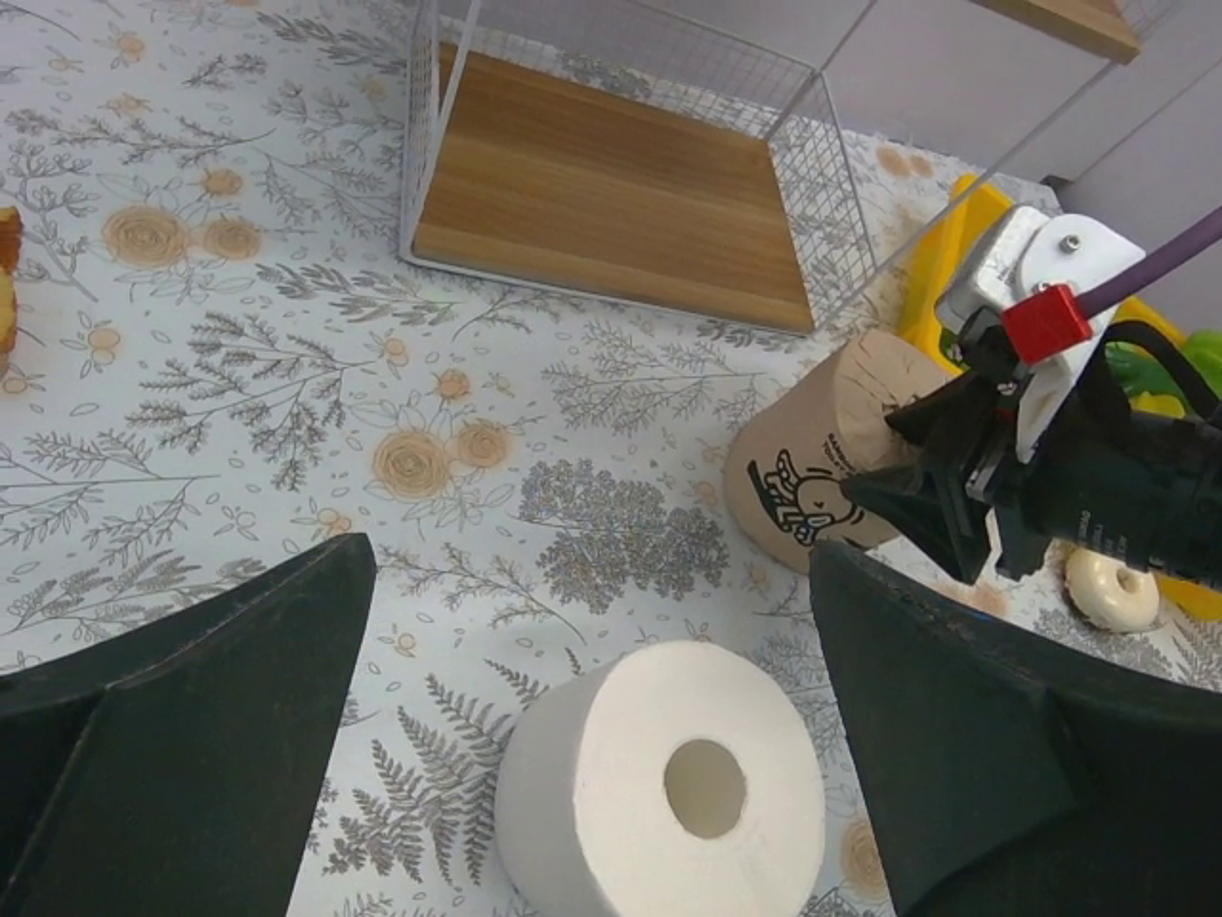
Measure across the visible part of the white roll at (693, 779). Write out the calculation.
Actual span ≈ 13.5 cm
Edges: (499, 779), (820, 779)
Span in the image = 820 − 499 = 321 px
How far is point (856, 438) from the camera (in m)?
0.375
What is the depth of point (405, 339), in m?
0.422
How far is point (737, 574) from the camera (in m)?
0.445
